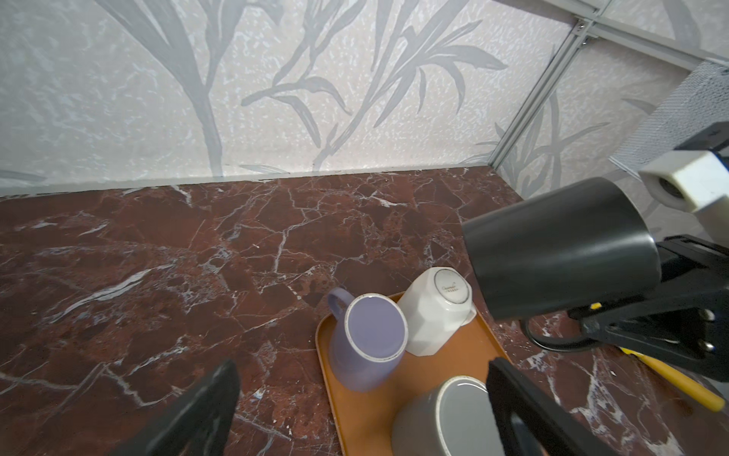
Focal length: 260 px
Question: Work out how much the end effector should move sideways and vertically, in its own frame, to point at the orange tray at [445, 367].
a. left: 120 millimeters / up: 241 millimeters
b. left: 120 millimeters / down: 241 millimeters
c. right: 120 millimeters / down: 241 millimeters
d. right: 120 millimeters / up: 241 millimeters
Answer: c

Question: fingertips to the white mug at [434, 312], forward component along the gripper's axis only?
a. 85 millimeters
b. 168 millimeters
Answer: b

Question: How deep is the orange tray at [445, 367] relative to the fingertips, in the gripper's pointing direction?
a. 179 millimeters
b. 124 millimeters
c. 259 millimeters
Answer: a

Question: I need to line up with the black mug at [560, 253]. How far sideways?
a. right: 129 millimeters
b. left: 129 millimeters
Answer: a

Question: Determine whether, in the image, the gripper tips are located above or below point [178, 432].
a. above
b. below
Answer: a

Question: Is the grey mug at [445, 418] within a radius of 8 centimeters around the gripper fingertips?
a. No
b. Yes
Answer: a

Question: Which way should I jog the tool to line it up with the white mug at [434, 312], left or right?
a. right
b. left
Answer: a

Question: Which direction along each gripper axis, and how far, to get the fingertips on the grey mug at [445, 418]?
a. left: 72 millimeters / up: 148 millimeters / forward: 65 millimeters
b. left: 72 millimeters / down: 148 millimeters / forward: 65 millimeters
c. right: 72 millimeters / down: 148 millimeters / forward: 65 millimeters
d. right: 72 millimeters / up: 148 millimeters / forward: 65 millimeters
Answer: c

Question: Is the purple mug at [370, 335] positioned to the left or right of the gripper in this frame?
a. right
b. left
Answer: a

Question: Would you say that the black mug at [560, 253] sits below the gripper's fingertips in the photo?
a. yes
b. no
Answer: b

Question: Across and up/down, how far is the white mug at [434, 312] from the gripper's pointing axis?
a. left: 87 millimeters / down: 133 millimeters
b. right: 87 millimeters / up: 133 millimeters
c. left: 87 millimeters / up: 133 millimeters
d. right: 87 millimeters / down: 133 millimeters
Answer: d

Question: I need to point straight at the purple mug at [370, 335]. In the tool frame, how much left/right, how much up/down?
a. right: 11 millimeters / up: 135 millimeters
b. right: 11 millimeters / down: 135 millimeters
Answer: b

